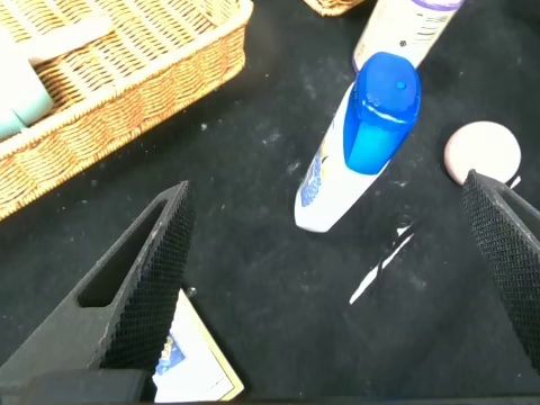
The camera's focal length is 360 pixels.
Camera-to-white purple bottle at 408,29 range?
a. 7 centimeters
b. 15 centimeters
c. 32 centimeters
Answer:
c
